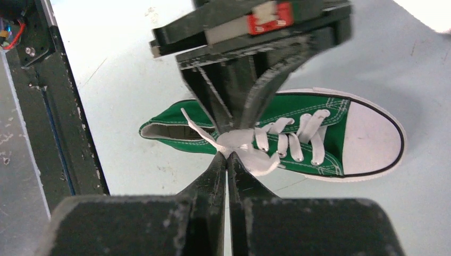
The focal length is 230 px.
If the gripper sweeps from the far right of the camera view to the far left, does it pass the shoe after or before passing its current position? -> Before
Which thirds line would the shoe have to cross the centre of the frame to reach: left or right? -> Left
